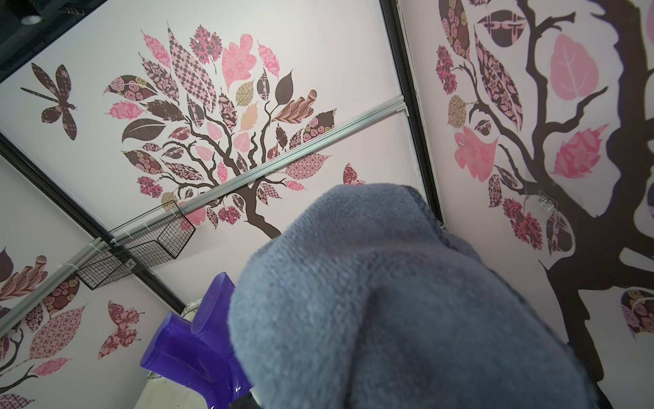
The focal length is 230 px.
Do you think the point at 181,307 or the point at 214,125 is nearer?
the point at 214,125

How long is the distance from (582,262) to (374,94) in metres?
0.59

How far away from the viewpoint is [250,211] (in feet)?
2.97

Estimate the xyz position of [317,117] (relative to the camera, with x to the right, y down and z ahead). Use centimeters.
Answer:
(-0.4, -23.9, 74.2)

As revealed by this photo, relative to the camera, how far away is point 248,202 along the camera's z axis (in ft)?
2.91

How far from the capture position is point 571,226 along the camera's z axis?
284 millimetres

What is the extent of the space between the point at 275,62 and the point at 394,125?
1.370 feet

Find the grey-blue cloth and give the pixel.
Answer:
(388, 301)

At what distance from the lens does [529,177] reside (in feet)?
1.07

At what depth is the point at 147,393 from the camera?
2.624 feet

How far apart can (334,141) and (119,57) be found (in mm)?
663

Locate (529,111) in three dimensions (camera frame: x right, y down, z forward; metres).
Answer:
(0.261, -0.098, 0.283)

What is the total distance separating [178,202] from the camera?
875 mm

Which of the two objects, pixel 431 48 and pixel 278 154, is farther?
pixel 278 154

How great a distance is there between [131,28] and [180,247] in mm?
631

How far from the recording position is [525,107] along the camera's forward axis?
0.939 feet

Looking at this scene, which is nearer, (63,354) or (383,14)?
(383,14)

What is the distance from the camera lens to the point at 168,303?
3.533 feet
